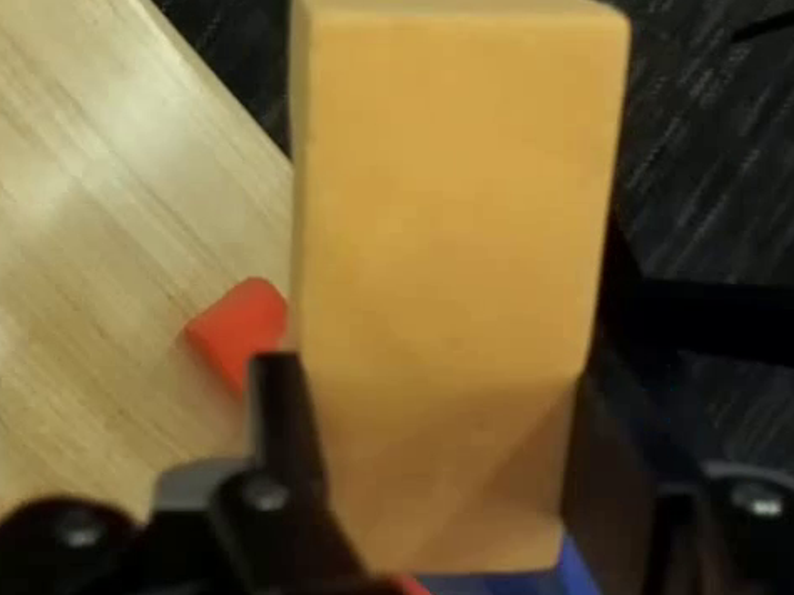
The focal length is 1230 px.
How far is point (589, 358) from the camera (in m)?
0.163
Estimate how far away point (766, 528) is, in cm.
11.9
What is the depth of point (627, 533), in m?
0.142
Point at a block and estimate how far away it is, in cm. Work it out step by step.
Location: (458, 248)
Opposite edges: (292, 274), (601, 279)
Size in pixels = √((601 - 292)² + (279 - 274)²) = 309 px
Actual size ≈ 4.0 cm
Depth = focal length × actual size / size in pixels = 1230 × 4.0 / 309 = 15.9 cm
